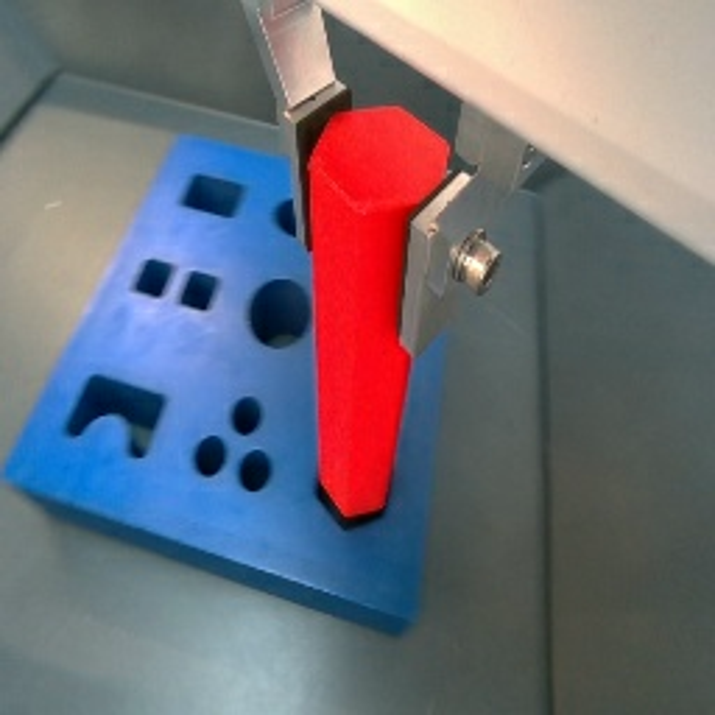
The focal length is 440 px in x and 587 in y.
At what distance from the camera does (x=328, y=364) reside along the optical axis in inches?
6.48

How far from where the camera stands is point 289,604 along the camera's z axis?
0.856ft

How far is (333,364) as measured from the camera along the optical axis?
0.161m

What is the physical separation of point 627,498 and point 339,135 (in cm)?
23.5

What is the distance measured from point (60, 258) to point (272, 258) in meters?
0.195

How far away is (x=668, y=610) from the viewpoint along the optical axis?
21.8 cm

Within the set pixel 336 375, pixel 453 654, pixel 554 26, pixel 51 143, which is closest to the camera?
pixel 554 26

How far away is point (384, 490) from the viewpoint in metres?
0.217

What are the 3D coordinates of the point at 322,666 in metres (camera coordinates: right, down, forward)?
(-0.015, 0.133, 0.248)

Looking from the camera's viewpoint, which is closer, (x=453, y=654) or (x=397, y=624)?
(x=397, y=624)

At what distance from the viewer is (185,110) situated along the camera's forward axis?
444 millimetres

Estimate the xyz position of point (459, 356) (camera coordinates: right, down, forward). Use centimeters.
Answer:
(8.5, -0.1, 33.9)

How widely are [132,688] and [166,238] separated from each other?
213mm

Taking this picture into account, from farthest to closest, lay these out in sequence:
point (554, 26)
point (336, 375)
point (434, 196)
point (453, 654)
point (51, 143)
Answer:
point (51, 143) > point (453, 654) > point (336, 375) > point (434, 196) > point (554, 26)

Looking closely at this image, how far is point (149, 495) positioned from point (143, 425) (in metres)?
0.068

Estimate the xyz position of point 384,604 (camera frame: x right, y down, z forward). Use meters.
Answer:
(0.017, 0.093, 0.217)

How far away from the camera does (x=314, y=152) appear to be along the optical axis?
124 millimetres

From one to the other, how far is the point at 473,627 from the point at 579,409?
13.2 cm

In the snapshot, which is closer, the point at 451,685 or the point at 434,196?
the point at 434,196

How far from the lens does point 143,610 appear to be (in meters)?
0.256

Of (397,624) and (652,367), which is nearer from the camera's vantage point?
(397,624)

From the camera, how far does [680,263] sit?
11.16 inches

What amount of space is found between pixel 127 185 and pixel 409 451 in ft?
1.051
